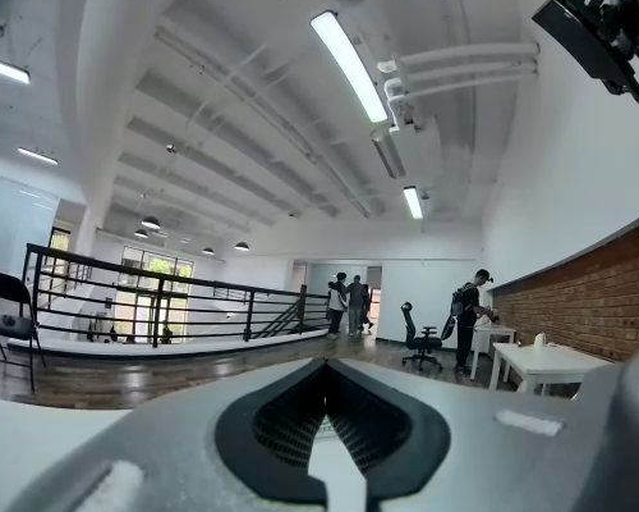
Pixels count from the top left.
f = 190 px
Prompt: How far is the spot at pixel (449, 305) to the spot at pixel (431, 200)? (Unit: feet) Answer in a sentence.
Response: Measured point to point, the spot at pixel (449, 305) and the spot at pixel (431, 200) are 7.8 ft apart.

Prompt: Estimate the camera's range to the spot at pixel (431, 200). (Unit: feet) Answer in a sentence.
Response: The spot at pixel (431, 200) has a depth from the camera of 12.7 ft.

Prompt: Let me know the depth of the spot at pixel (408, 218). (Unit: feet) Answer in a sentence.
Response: Looking through the camera, the spot at pixel (408, 218) is about 15.7 ft away.

